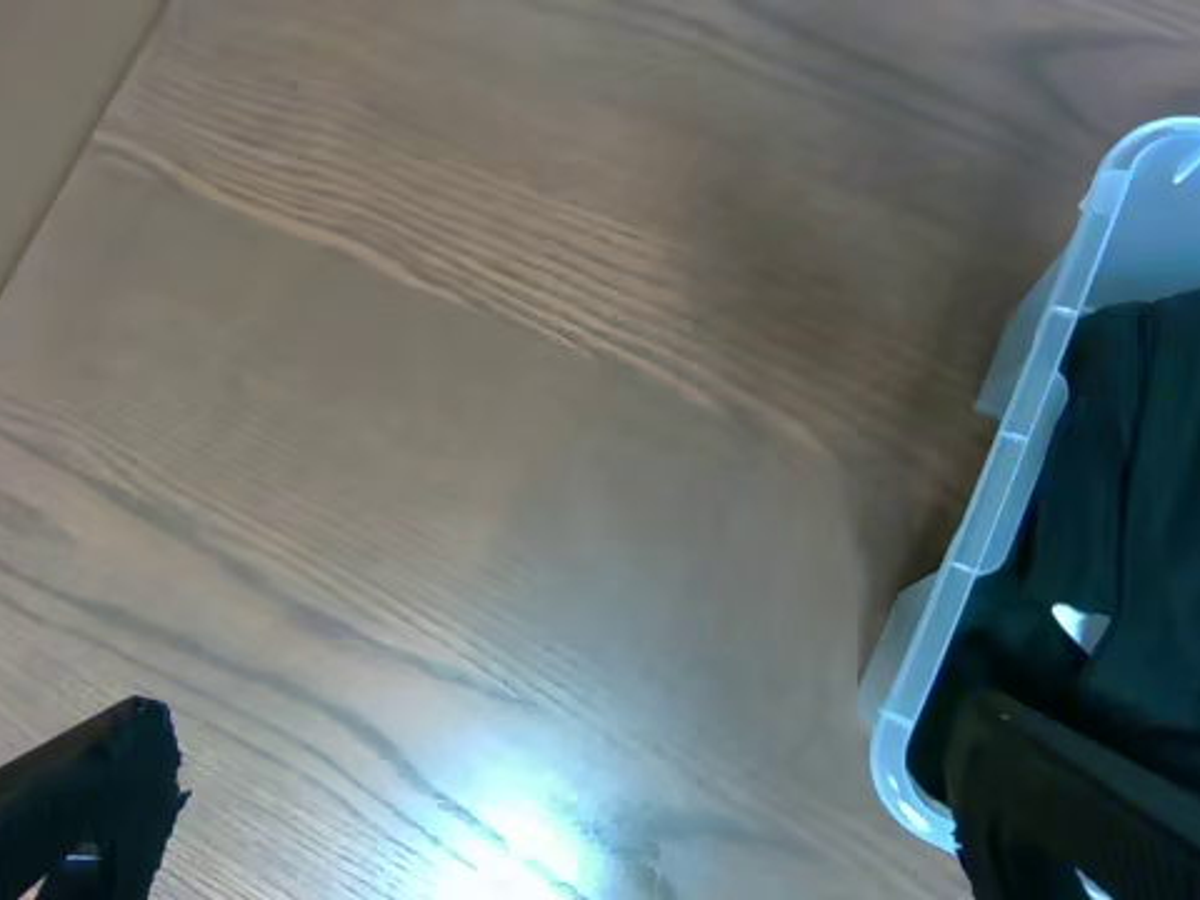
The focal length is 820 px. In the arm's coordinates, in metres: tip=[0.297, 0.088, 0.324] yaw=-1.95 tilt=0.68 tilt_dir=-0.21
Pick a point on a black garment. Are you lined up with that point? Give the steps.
Black garment: at (1178, 536)
Spot straight below the gripper: (628, 650)
Gap right in the image ≈ 0.233 m
Gap up in the image ≈ 0.051 m
Image right, in the arm's axes = (cos(yaw), sin(yaw)) = (cos(-1.95), sin(-1.95)) = (-0.370, -0.929)
Image up, in the arm's axes = (-sin(yaw), cos(yaw)) = (0.929, -0.370)
Move = gap right × image right + gap up × image up = 0.233 × (-0.370, -0.929) + 0.051 × (0.929, -0.370) = (-0.039, -0.235) m
Target = tip + move = (0.297, 0.088) + (-0.039, -0.235) = (0.258, -0.147) m
Distance to move = √((-0.039)² + (-0.235)²) = 0.238 m
Lined up (within 0.02 m)? 0.238 ≥ 0.02, so no
